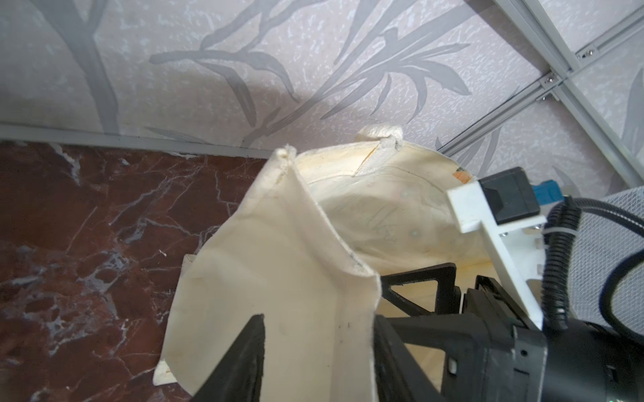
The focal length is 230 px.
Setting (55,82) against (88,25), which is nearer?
(88,25)

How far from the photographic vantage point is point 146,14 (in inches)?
9.54

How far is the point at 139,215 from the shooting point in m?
0.314

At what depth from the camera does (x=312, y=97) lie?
1.341ft

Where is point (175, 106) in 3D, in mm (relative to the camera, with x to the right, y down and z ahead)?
(-222, -135, 346)

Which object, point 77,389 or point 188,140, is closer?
point 77,389

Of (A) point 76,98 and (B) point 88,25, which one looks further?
(A) point 76,98

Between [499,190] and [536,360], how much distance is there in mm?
89

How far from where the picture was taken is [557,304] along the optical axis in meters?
0.133

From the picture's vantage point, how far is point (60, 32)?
23.5 cm

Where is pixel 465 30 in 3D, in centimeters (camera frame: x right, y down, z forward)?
(23.9, -26.2, 37.1)

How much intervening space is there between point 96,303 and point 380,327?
1.107 ft

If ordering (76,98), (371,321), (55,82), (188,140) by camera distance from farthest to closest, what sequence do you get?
(188,140) → (76,98) → (55,82) → (371,321)

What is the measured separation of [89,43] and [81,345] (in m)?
0.310

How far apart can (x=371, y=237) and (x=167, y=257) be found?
0.280 metres

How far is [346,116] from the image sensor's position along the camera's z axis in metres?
0.478

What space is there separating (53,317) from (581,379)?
0.443 metres

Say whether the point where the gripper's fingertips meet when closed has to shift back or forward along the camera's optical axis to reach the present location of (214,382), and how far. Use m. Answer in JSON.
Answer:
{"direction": "back", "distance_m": 0.033}

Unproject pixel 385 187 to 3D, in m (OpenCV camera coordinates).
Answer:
(0.070, -0.013, 0.242)

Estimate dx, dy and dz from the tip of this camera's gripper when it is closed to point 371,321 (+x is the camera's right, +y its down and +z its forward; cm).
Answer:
(2.2, -0.1, 0.2)

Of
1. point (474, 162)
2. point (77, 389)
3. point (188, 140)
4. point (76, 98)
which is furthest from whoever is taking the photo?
point (474, 162)

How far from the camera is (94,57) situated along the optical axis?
0.263 meters

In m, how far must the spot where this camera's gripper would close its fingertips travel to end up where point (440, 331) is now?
0.070

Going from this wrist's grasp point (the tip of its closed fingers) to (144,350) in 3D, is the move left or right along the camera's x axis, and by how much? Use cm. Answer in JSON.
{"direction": "left", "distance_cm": 20.6}

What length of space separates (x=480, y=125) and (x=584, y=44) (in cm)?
22.1

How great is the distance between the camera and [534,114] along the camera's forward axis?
0.555 meters

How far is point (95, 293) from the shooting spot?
26.2 centimetres
